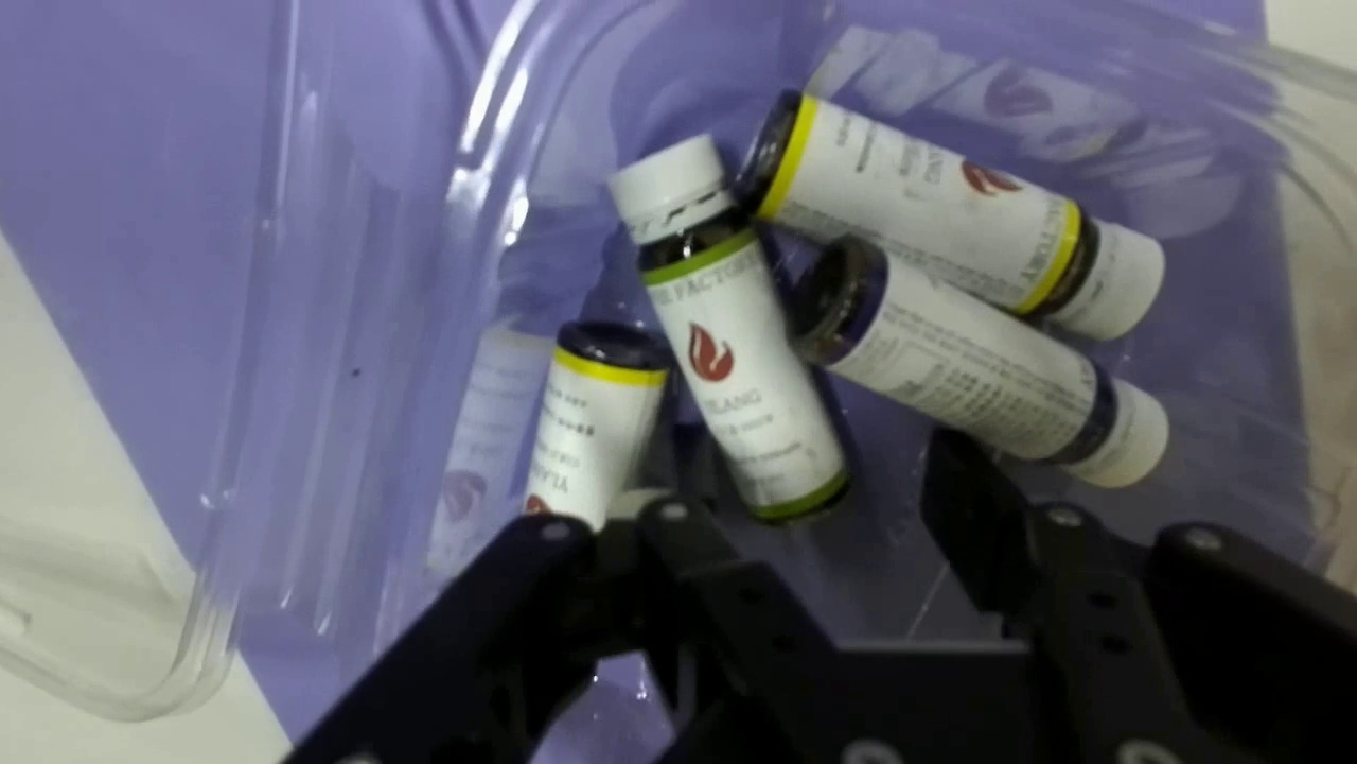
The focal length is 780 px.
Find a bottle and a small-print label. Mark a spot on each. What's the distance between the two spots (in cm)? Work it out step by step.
Bottle: at (841, 176), depth ≈ 14.1 cm
Small-print label: at (600, 399), depth ≈ 15.3 cm
Difference across the image ≈ 6.1 cm
Depth difference = 15.3 - 14.1 = 1.2 cm
Straight-line distance = √(difference across the image² + depth difference²) = √(6.1² + 1.2²) = 6.2 cm
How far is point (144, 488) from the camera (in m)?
0.192
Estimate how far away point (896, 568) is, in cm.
19.0
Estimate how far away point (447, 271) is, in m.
0.171
